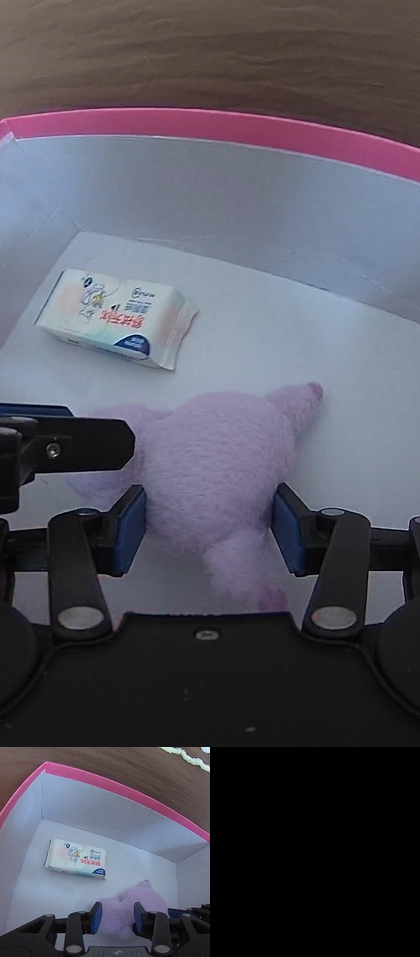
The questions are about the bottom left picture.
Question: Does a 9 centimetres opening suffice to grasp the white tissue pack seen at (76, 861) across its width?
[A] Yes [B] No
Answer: [A]

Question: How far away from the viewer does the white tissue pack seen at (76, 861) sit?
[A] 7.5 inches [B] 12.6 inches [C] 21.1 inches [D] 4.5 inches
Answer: [A]

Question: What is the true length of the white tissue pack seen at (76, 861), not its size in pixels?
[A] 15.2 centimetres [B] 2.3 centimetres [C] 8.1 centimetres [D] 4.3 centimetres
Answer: [C]

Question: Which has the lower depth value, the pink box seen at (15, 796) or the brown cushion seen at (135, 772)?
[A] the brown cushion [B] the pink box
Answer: [B]

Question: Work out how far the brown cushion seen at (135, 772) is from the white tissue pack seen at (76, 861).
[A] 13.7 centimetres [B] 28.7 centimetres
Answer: [A]

